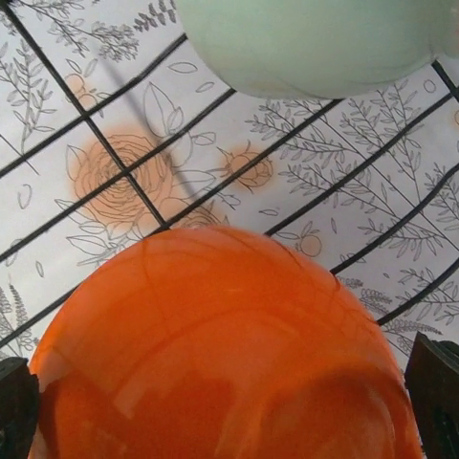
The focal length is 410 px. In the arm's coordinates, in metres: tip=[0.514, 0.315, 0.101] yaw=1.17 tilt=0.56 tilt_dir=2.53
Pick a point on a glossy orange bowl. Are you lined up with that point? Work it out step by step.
Glossy orange bowl: at (214, 356)
Going straight down, the gripper lands at: (223, 379)
Error right in the picture ≈ -0.004 m
Error up in the picture ≈ 0.008 m
Picture right, in the arm's axes = (cos(yaw), sin(yaw)) = (cos(1.17), sin(1.17)) = (0.390, 0.921)
Picture up, in the arm's axes = (-sin(yaw), cos(yaw)) = (-0.921, 0.390)
Move = error right × picture right + error up × picture up = -0.004 × (0.390, 0.921) + 0.008 × (-0.921, 0.390) = (-0.009, -0.001) m
Goal = tip + move = (0.514, 0.315) + (-0.009, -0.001) = (0.505, 0.314) m
Distance to move = √((-0.009)² + (-0.001)²) = 0.009 m
Lined up (within 0.02 m)? 0.009 < 0.02, so yes
